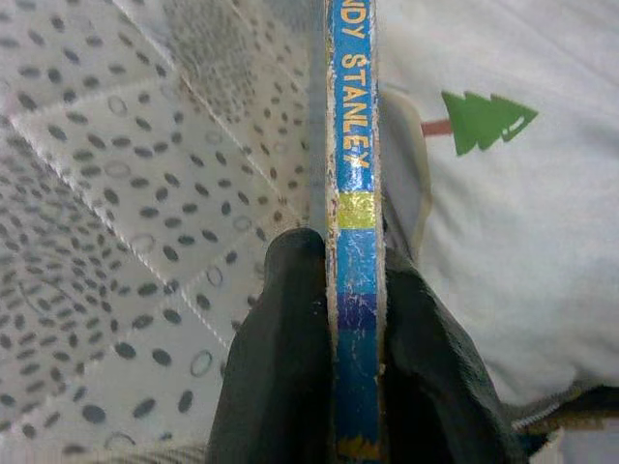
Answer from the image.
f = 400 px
1. quick q: the spot at 100,223 farther from cam than the spot at 474,192? Answer yes or no.
No.
2. The spot at 235,106 is it farther from camera than the spot at 436,302? Answer yes or no.
Yes.
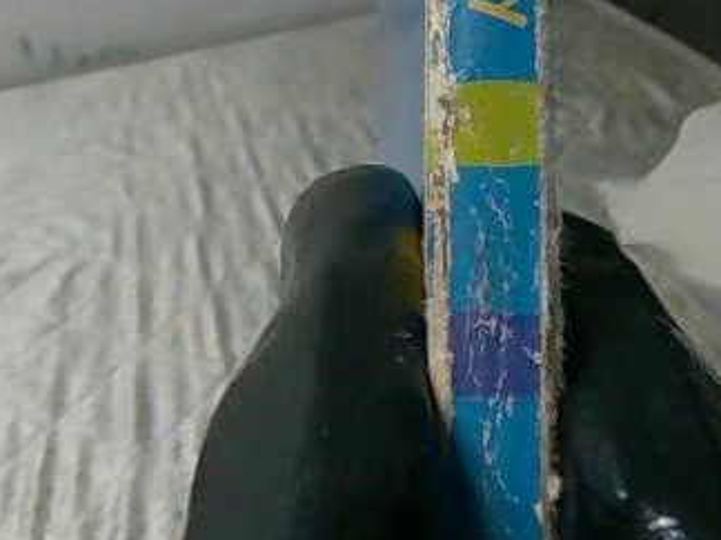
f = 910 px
3. quick q: the spot at 664,410 farther from cam than the spot at 38,381? Answer yes or no.
No.
4. The spot at 697,136 is it farther from camera than the spot at 110,254? Answer yes or no.
No.
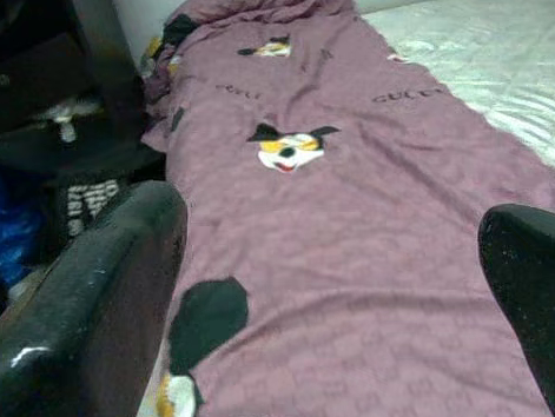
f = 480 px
5. quick q: the spot at 106,256 farther from cam than the spot at 228,133? Answer yes or no.
No.
6. The spot at 484,92 is it farther from camera than the spot at 273,231? Answer yes or no.
Yes.
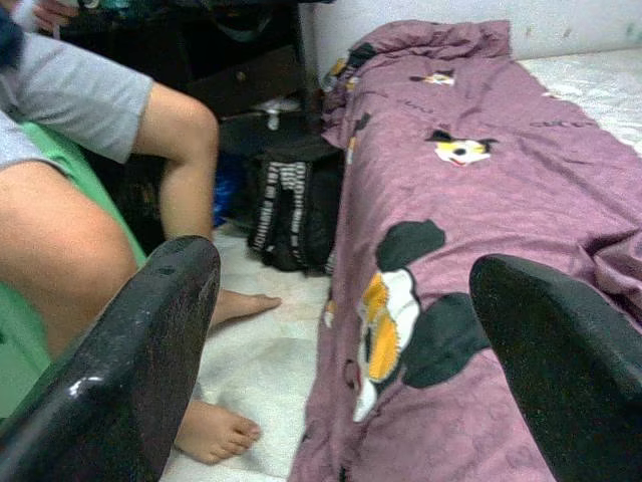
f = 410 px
7. quick q: the spot at 167,298 farther from cam than the spot at 375,318? Answer yes or no.
No.
8. The spot at 148,133 is it farther from camera than the spot at 91,250? Answer yes or no.
Yes.
